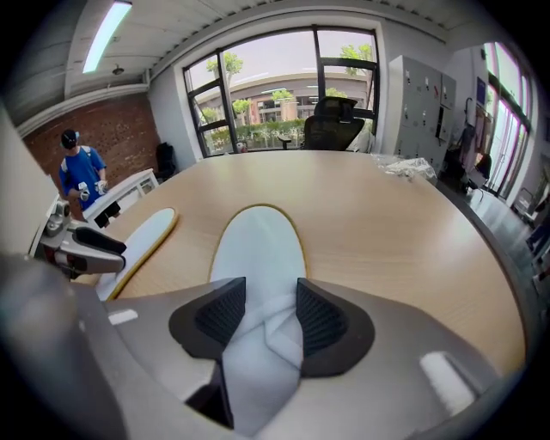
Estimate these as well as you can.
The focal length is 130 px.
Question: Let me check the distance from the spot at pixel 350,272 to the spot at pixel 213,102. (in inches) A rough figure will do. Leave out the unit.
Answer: 122

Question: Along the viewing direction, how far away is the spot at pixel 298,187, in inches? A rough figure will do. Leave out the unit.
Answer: 10

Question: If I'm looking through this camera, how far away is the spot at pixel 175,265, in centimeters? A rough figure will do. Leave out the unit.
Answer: 13

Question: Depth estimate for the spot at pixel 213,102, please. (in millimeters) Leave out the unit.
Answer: 1881

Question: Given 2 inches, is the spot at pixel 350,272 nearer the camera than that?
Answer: No

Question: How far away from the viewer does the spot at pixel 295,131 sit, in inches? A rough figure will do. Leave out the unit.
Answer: 81

